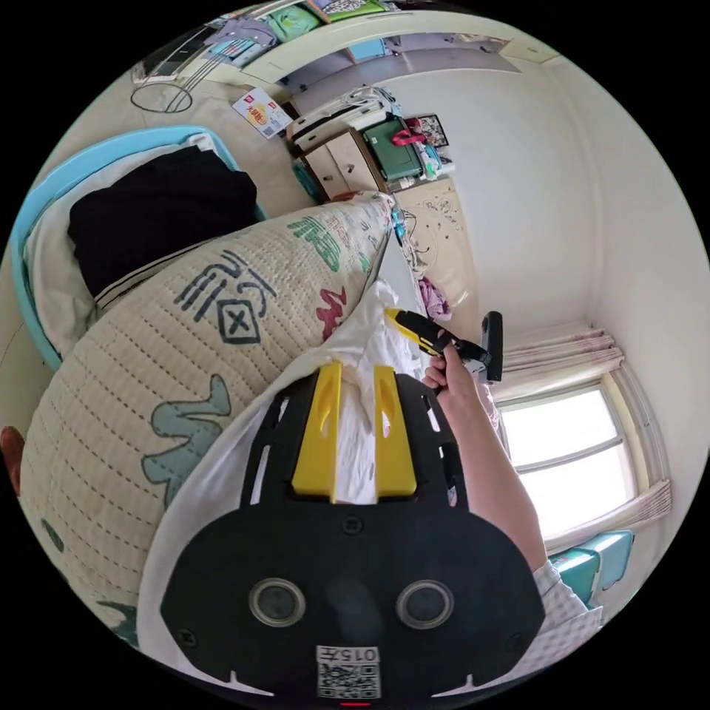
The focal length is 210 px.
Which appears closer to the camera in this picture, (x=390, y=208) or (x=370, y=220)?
(x=370, y=220)

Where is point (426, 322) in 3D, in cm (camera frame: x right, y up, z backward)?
(9.9, 5.6, -28.9)

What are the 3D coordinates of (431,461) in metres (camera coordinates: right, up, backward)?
(0.027, -0.036, -0.067)

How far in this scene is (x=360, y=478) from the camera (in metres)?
0.190

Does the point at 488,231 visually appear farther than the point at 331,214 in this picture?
Yes

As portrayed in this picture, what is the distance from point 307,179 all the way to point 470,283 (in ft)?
6.417

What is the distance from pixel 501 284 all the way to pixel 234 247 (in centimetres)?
268.1

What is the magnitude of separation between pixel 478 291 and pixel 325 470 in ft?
8.723

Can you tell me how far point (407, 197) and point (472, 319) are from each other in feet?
5.441

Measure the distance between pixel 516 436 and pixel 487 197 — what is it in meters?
2.503

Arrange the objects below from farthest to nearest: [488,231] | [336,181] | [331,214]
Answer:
[488,231] → [336,181] → [331,214]

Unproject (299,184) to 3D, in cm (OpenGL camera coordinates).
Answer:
(-42.2, 128.5, -114.4)

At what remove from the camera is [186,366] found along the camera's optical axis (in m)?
0.091

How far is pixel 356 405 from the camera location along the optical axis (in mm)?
220

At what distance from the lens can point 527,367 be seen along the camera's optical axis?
1891 millimetres

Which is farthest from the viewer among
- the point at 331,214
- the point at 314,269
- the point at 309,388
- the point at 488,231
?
the point at 488,231

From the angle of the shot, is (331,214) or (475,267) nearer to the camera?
(331,214)

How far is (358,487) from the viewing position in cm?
18.1

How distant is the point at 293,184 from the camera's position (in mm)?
1081

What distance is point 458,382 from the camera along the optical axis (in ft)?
0.850

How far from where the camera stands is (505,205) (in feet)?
4.556

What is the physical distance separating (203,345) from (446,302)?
2362mm

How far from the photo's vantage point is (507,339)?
236.3cm
